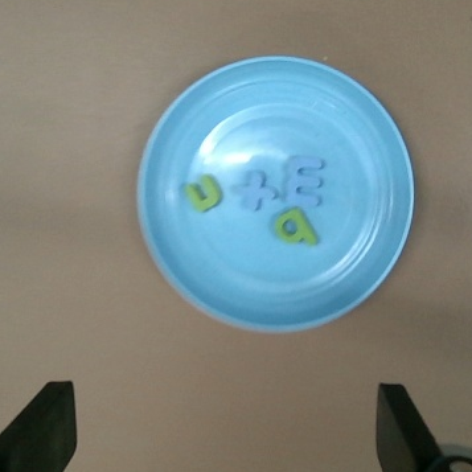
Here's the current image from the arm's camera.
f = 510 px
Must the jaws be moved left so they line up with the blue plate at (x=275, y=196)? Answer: No.
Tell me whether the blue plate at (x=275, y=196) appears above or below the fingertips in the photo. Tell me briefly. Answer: The blue plate at (x=275, y=196) appears above the fingertips in the photo.
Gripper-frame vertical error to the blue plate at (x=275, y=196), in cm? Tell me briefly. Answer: 5.9 cm up.
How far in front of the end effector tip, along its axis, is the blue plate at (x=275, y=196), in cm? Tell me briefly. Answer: About 23.1 cm along the axis.
